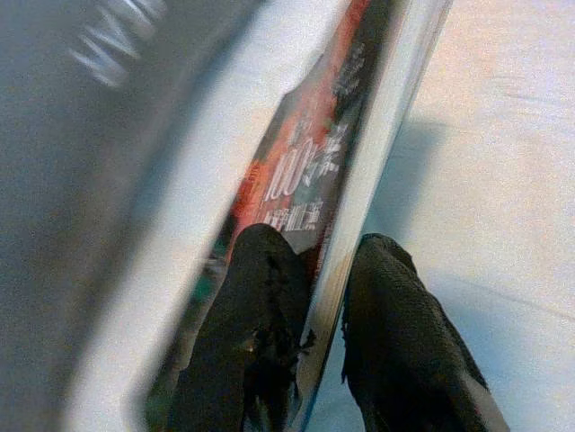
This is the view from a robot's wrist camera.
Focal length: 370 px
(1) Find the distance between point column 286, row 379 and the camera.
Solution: roughly 6.5 centimeters
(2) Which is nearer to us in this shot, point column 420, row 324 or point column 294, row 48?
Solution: point column 420, row 324
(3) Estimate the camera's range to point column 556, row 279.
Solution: roughly 16.2 centimeters
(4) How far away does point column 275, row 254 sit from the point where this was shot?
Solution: roughly 8.1 centimeters
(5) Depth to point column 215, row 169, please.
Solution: roughly 24.9 centimeters
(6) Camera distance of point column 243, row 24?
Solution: roughly 29.6 centimeters
